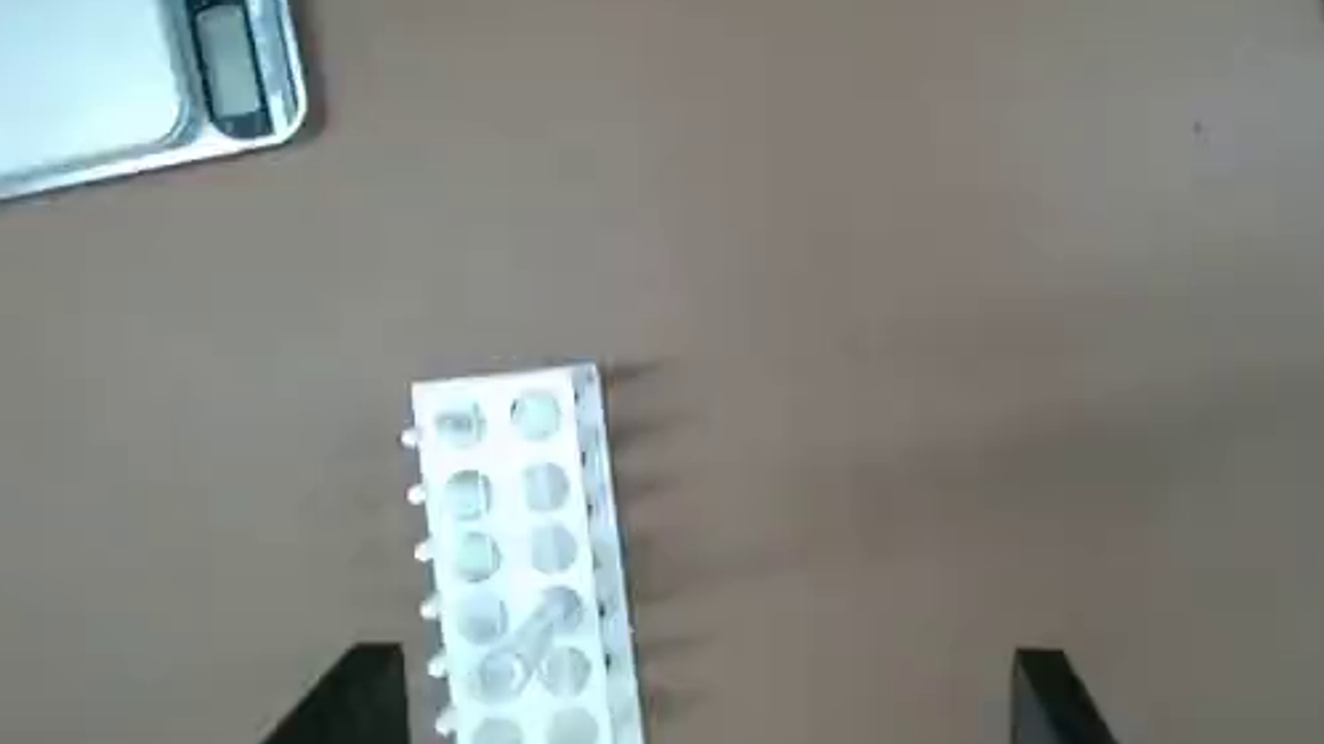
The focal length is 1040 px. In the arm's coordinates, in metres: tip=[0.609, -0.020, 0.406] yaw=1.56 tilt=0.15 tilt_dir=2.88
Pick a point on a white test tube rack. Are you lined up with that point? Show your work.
White test tube rack: at (522, 607)
Going straight down, the gripper lands at: (740, 434)
Gap right in the picture ≈ -0.097 m
Gap up in the picture ≈ -0.070 m
Picture right, in the arm's axes = (cos(yaw), sin(yaw)) = (cos(1.56), sin(1.56)) = (0.011, 1.000)
Picture up, in the arm's axes = (-sin(yaw), cos(yaw)) = (-1.000, 0.011)
Move = gap right · picture right + gap up · picture up = -0.097 · (0.011, 1.000) + (-0.070) · (-1.000, 0.011) = (0.069, -0.098) m
Target = tip + move = (0.609, -0.020) + (0.069, -0.098) = (0.678, -0.118) m
Length of the move = √(0.069² + (-0.098)²) = 0.120 m
Lined up (within 0.02 m)? 0.120 ≥ 0.02, so no
